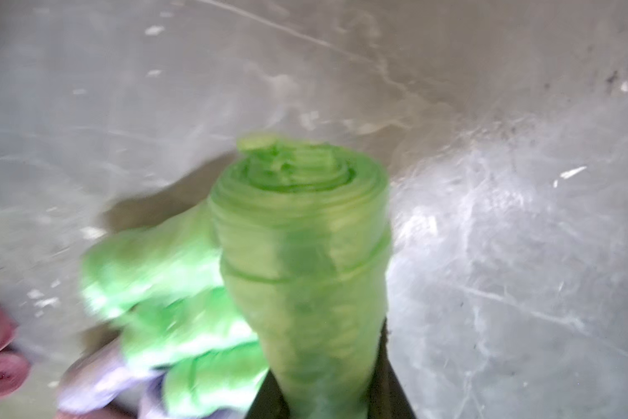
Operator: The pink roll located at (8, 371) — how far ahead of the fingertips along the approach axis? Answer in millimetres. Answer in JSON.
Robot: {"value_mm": 95}
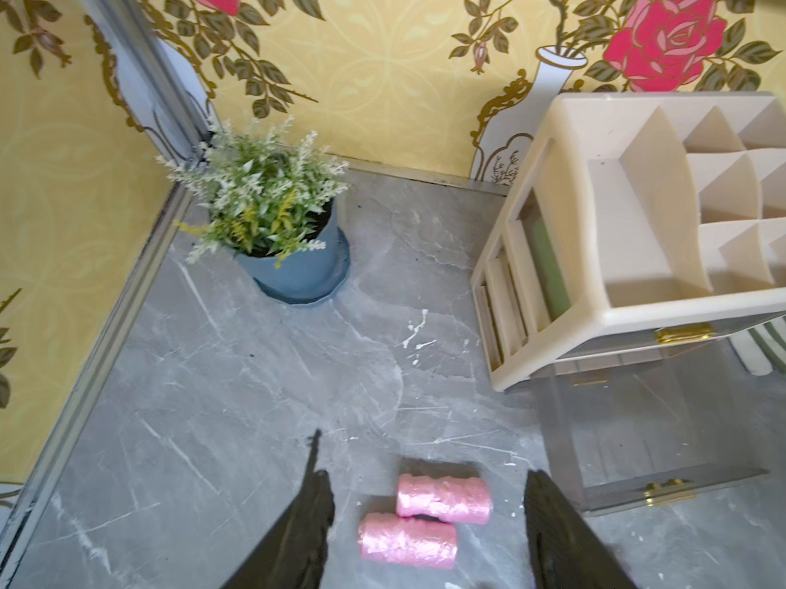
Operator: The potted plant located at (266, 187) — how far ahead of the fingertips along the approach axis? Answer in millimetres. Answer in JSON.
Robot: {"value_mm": 264}
